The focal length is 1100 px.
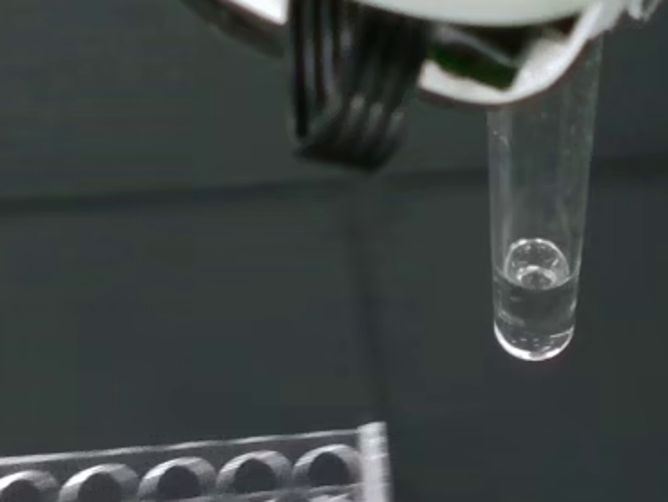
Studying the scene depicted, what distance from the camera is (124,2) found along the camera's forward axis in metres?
0.647

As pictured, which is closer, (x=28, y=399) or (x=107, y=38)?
(x=28, y=399)

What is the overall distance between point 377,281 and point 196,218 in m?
0.093

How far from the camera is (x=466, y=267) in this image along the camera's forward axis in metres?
0.513

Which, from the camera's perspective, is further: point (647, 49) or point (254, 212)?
point (647, 49)

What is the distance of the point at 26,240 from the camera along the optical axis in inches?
20.56

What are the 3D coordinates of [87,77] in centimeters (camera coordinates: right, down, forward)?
(-12.8, -9.1, 60.2)

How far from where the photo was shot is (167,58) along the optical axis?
61.4cm

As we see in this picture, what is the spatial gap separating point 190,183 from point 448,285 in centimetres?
13.8

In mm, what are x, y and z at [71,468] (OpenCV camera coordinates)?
(-100, 84, 434)

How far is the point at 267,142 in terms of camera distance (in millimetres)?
570

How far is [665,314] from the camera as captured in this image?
19.46 inches

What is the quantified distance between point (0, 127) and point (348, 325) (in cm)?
21.2

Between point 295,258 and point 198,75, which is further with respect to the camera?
point 198,75

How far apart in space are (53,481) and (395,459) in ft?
0.430

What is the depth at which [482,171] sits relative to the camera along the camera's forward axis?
55.8 centimetres

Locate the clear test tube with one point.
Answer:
[534,243]

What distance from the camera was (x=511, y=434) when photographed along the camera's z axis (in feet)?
1.479
